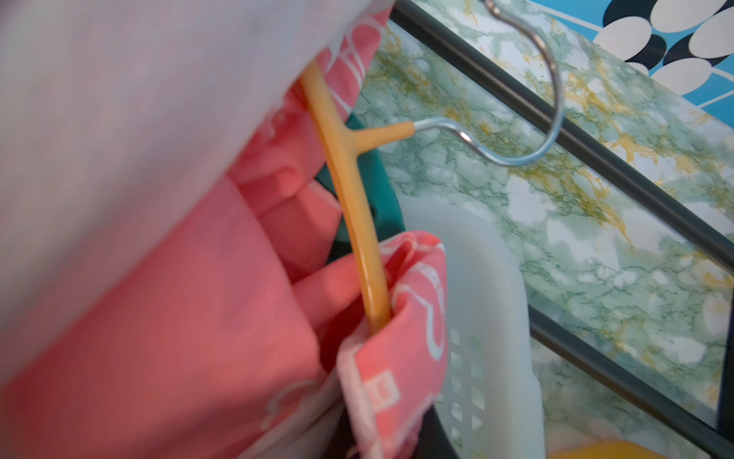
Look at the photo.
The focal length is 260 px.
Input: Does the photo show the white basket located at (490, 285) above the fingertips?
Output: yes
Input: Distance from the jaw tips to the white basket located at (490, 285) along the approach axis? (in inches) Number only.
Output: 1.4
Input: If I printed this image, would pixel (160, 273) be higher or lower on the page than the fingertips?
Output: higher
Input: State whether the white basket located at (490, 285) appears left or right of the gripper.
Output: right
